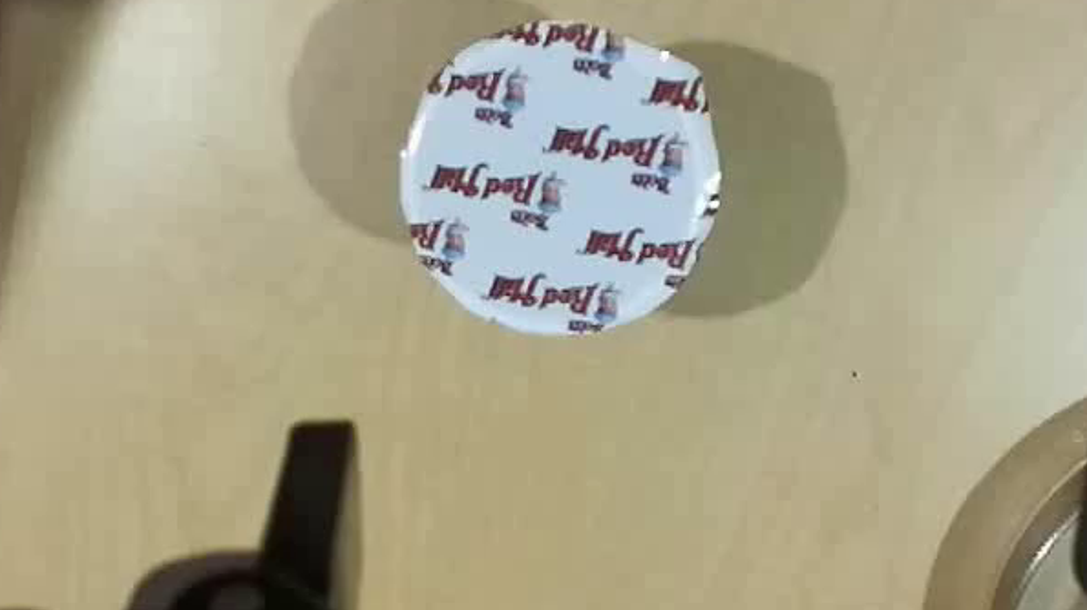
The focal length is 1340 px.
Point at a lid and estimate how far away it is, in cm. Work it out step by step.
Position in the image: (563, 163)
Edge pixels: (414, 124), (708, 234)
Span in the image = sqrt((708 - 414)^2 + (234 - 124)^2) = 314 px
Actual span: about 9.6 cm
Depth = focal length * actual span / span in the image = 1340 * 9.6 / 314 = 41.0 cm
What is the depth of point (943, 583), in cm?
50.7
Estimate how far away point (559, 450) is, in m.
0.513
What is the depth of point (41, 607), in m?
0.552
